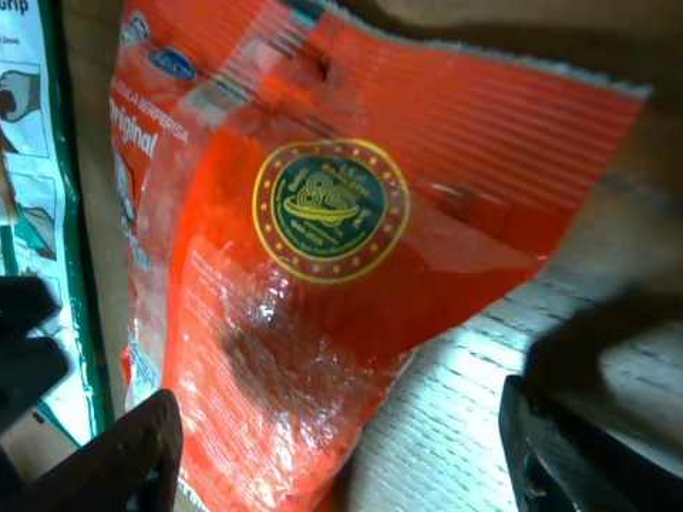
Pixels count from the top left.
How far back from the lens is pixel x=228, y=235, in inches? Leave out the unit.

3.4

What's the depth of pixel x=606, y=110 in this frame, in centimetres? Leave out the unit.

7.7

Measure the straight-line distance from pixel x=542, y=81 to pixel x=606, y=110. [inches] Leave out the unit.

0.4

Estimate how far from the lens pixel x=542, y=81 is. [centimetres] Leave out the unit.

8.0

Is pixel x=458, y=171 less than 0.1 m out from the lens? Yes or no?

Yes

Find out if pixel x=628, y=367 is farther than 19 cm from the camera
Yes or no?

No

